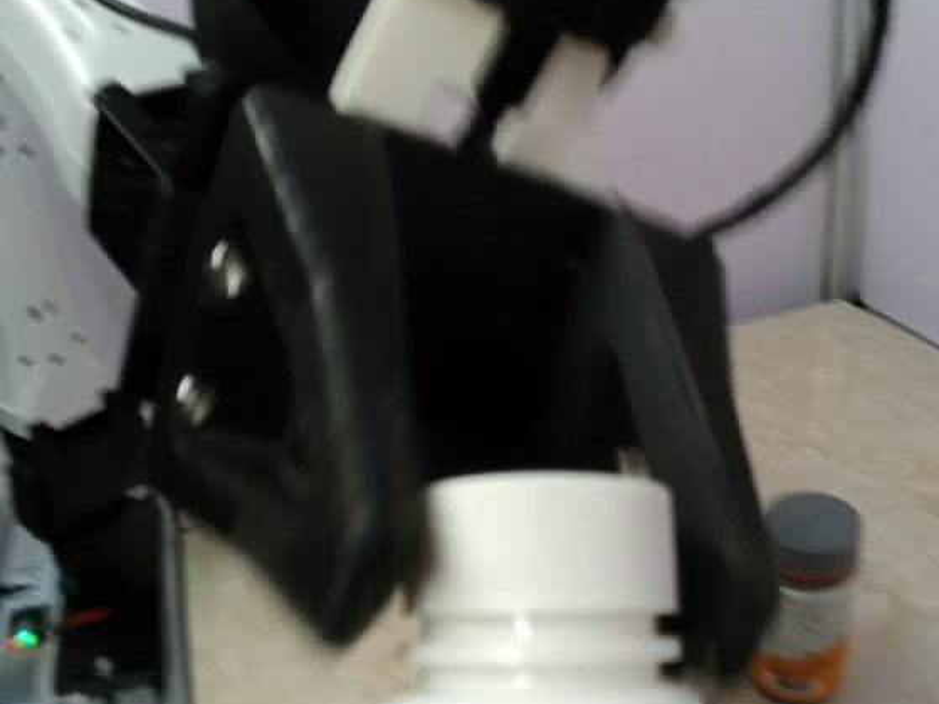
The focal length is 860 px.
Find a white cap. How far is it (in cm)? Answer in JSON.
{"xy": [540, 543], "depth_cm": 7.4}
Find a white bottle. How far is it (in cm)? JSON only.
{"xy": [550, 588], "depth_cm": 7.3}
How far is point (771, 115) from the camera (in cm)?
87.3
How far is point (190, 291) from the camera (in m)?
0.122
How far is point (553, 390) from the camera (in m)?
0.148
